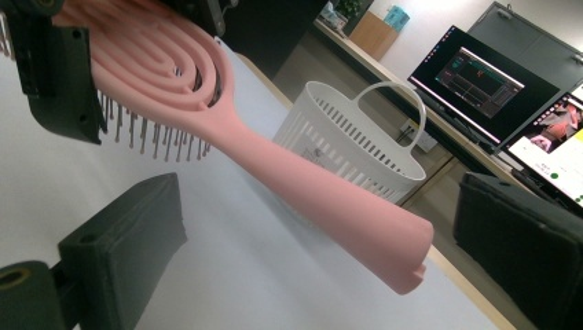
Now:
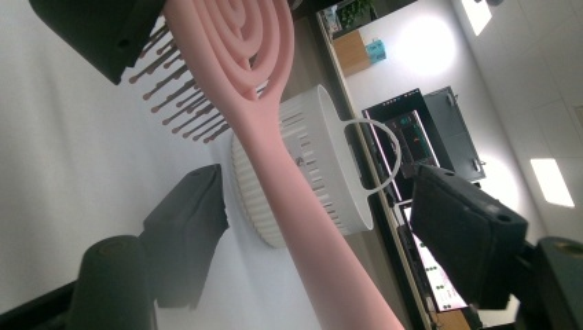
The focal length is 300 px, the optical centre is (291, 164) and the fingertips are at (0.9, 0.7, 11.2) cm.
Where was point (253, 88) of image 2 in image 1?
[200, 102]
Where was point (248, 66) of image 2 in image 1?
[189, 91]
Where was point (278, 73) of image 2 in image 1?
[223, 84]
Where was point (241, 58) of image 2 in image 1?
[180, 88]
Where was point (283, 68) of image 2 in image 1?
[226, 78]
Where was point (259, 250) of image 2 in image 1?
[322, 242]
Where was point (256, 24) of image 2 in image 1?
[186, 61]
